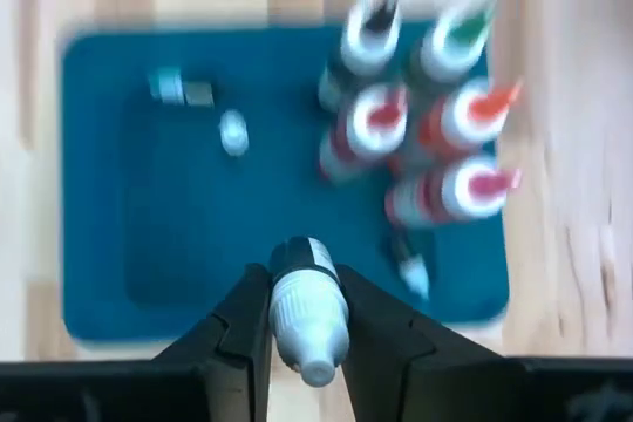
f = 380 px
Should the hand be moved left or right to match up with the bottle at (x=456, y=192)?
The answer is right.
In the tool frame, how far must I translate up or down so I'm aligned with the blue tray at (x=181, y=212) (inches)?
Move 1.7 in down.
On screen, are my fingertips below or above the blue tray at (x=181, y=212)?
The fingertips appear below the blue tray at (x=181, y=212) in the photo.
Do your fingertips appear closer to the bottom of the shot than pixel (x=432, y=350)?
No.
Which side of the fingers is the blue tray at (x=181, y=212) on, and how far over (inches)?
2.8 in to the left.
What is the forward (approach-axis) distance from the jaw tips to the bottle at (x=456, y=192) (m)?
0.086 m from the fingertips.
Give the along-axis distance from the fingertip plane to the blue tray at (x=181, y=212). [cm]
About 17.0 cm, forward only.
